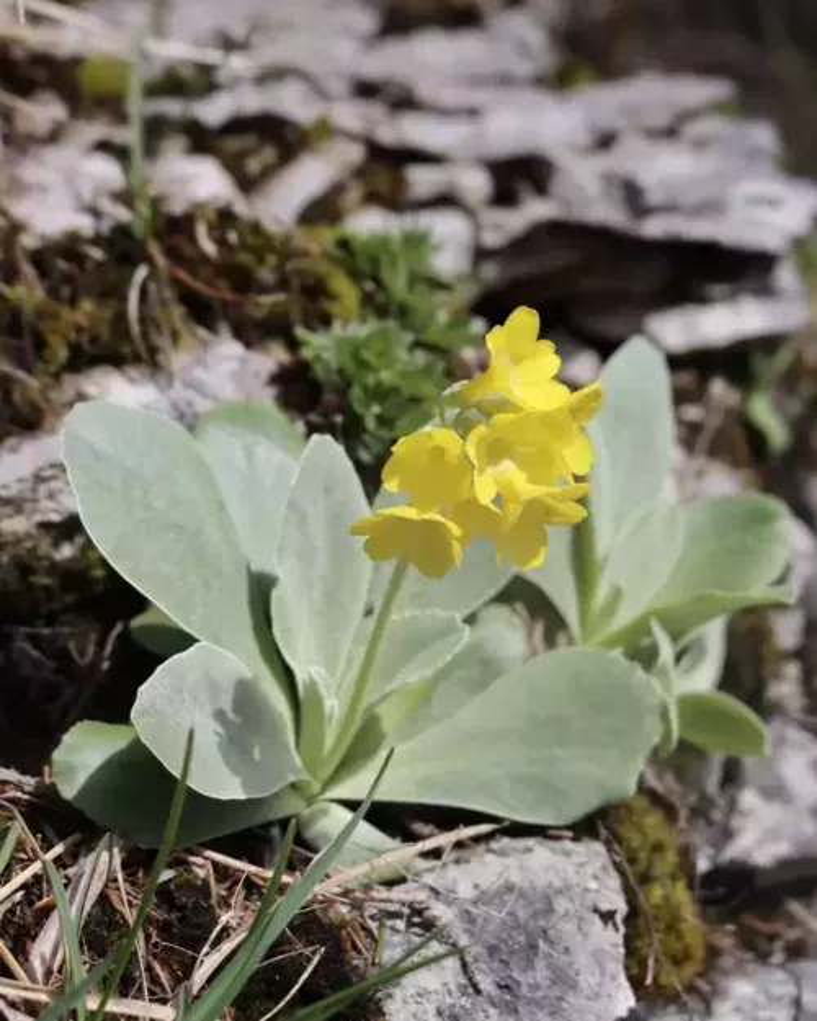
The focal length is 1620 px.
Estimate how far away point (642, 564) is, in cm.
36.7
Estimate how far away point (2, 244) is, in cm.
36.9
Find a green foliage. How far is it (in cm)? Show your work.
Position in the image: (319, 647)
Endpoints: (84, 520), (623, 794)
Size in the image = sqrt((623 - 84)**2 + (794 - 520)**2) = 605 px
True size ~ 12.1 cm
Depth = focal length * true size / size in the image = 1620 * 12.1 / 605 = 32.4 cm
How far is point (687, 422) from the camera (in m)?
0.467
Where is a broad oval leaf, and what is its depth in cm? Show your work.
Position in the image: (533, 744)
Endpoints: (327, 796), (660, 704)
Size in the image = sqrt((660 - 327)**2 + (796 - 704)**2) = 345 px
True size ~ 7.0 cm
Depth = focal length * true size / size in the image = 1620 * 7.0 / 345 = 32.9 cm
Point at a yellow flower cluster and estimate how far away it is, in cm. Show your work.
Position in the image: (492, 461)
Endpoints: (410, 562), (558, 356)
Size in the image = sqrt((558 - 410)**2 + (562 - 356)**2) = 254 px
True size ~ 4.4 cm
Depth = focal length * true size / size in the image = 1620 * 4.4 / 254 = 28.1 cm
